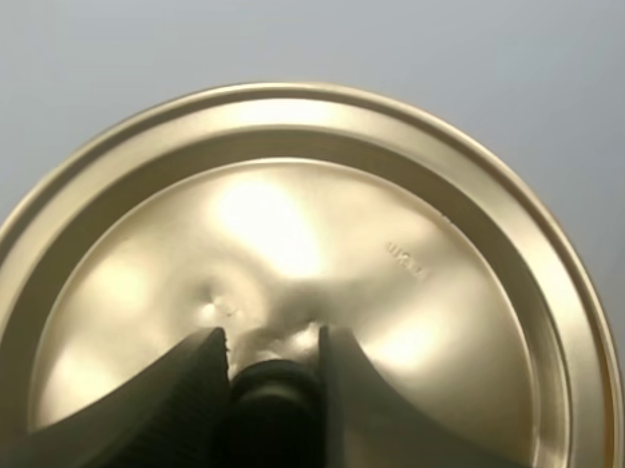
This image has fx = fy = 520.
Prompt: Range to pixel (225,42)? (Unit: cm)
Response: Approximately 36.2 centimetres

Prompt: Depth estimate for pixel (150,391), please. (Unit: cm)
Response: Approximately 9.2 centimetres

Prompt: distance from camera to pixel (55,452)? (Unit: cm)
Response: Approximately 6.8 centimetres

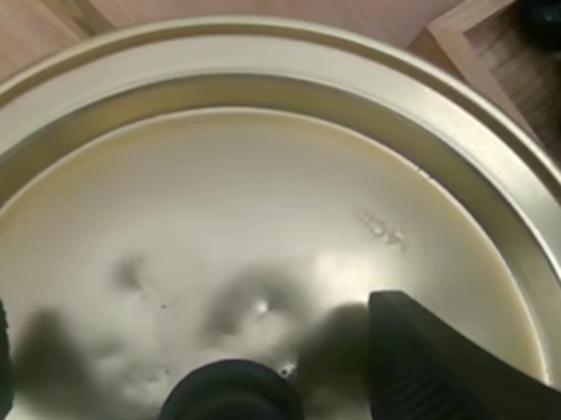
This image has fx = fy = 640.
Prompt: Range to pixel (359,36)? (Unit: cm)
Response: Approximately 13.5 centimetres

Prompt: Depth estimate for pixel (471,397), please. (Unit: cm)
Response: Approximately 7.8 centimetres

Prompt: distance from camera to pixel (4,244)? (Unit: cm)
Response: Approximately 13.0 centimetres

